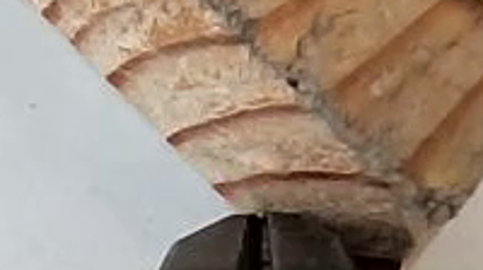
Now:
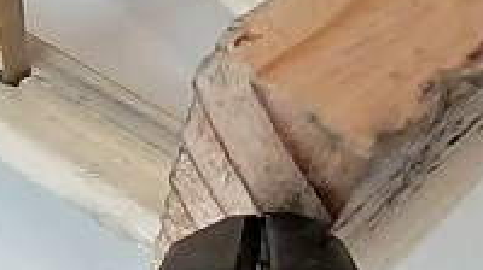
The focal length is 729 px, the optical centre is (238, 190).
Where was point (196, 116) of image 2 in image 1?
moved
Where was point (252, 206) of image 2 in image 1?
moved
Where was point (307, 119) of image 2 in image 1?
moved
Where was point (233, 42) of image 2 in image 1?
moved
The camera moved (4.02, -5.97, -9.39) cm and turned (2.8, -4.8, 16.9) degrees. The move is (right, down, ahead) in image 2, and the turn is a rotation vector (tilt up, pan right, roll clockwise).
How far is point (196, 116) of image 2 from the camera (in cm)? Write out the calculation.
Same point in image 1: it moved, so can't triangulate
Depth by eye ~ 10.2 cm
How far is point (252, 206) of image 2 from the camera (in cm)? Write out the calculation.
Same point in image 1: it moved, so can't triangulate
Depth by eye ~ 10.2 cm
